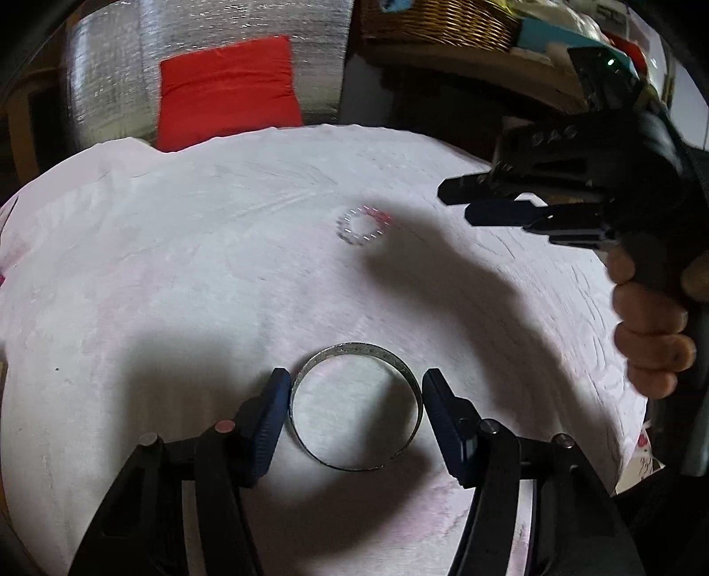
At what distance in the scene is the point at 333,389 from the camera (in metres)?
0.13

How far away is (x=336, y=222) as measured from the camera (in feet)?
0.71

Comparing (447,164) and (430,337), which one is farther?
(447,164)

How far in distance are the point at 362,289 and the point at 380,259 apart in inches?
1.36

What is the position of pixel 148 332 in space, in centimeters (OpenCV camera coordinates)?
(-12.9, 1.7, 13.5)

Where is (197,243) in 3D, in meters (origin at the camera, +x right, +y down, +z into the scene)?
(-0.124, -0.050, 0.188)

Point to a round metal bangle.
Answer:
(355, 408)

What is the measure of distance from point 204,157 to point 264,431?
0.42 m

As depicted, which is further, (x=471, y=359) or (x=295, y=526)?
(x=471, y=359)

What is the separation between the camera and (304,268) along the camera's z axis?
18.0 centimetres

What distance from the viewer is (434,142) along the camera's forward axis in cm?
47.7

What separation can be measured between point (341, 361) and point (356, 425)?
35mm

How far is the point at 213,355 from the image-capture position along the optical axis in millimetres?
133

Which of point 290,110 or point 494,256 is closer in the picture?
point 494,256

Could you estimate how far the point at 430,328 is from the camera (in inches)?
6.29

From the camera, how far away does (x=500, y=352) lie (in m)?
0.15

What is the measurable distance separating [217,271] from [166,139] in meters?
0.60

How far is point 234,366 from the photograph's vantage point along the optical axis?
13.1 centimetres
